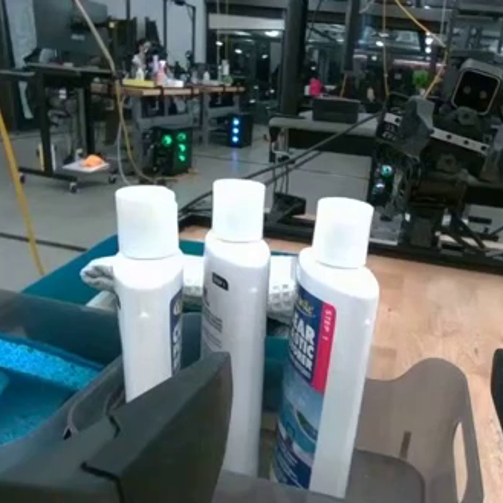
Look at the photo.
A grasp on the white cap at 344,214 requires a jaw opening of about 0.025 meters.
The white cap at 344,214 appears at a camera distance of 0.228 meters.
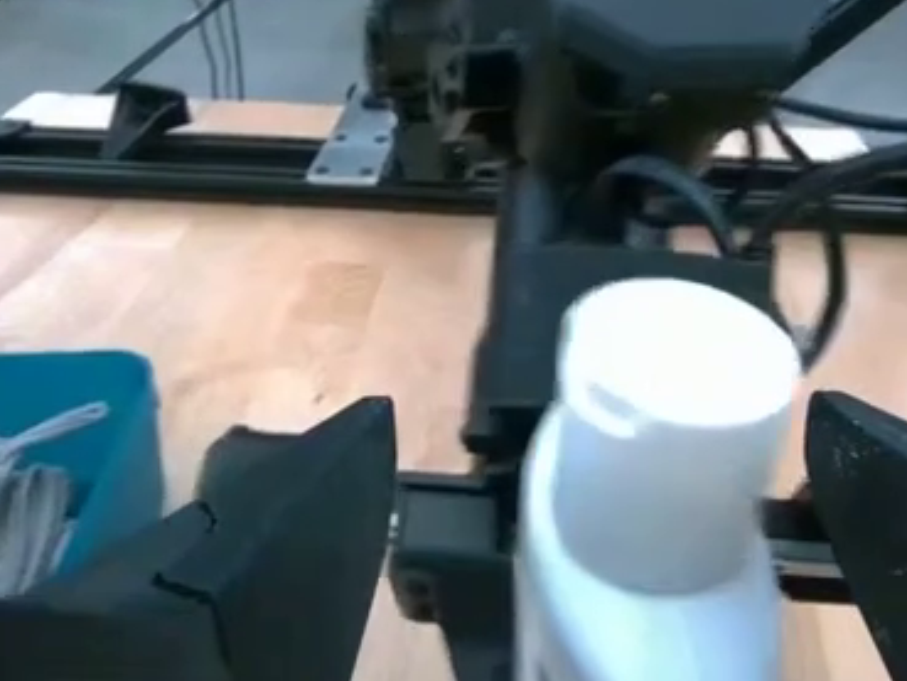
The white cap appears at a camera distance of 0.092 meters.
